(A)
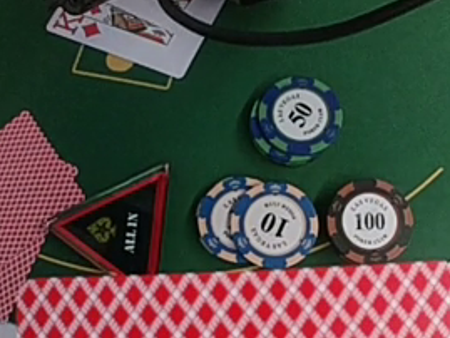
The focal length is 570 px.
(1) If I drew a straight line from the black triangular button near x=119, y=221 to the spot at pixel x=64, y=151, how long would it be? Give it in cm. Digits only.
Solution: 5.0
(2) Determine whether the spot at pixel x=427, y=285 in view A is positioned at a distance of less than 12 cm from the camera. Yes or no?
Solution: yes
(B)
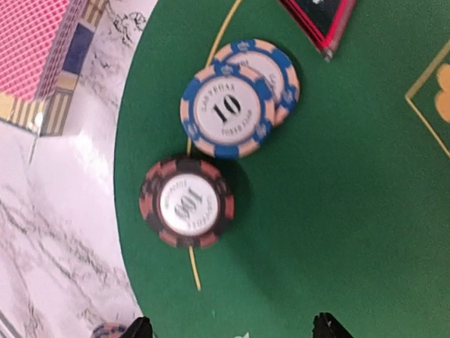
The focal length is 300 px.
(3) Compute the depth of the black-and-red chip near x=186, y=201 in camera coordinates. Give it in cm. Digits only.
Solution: 13.1
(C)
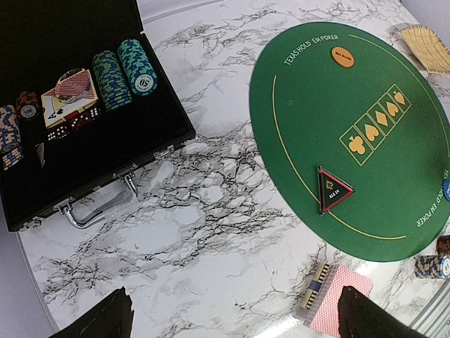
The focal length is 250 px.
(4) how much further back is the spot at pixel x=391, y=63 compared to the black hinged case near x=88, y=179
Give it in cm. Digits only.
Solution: 15.2
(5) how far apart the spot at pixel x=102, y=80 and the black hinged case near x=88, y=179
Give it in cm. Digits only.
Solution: 14.0
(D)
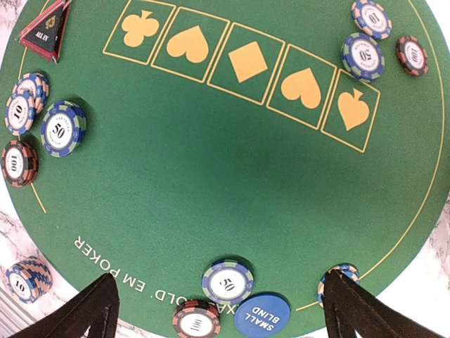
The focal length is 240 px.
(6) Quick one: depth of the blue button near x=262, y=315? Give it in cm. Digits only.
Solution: 17.6
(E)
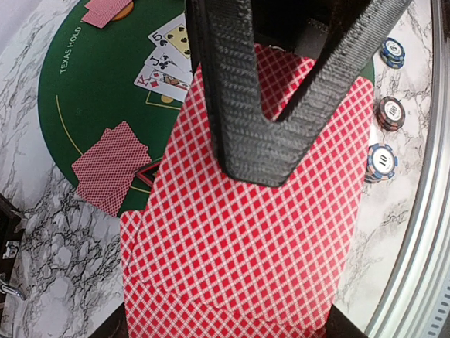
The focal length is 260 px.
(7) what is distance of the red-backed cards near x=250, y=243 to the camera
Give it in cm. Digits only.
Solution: 7.2
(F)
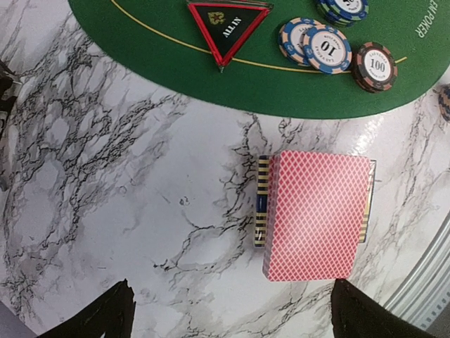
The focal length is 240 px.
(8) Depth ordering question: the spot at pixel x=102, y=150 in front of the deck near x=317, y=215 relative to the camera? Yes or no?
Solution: no
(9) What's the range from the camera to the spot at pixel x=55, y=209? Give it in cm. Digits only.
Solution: 17.9
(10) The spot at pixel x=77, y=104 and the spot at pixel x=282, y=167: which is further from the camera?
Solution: spot at pixel x=77, y=104
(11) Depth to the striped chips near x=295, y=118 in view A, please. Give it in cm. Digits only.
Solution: 26.6
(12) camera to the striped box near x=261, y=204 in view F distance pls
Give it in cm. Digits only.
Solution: 15.8
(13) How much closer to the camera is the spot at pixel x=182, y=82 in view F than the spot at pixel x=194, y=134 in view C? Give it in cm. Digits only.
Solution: 14.3
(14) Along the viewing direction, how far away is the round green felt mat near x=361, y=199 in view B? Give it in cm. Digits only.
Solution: 14.0
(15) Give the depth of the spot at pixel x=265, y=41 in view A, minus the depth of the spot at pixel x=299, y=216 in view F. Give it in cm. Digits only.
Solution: 10.4
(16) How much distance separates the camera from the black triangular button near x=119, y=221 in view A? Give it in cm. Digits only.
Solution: 26.7
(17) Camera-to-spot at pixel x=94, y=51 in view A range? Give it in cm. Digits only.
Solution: 29.9
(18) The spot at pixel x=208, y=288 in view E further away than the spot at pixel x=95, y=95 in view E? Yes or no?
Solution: no
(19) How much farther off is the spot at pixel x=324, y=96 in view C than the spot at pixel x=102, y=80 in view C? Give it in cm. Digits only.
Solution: 7.1
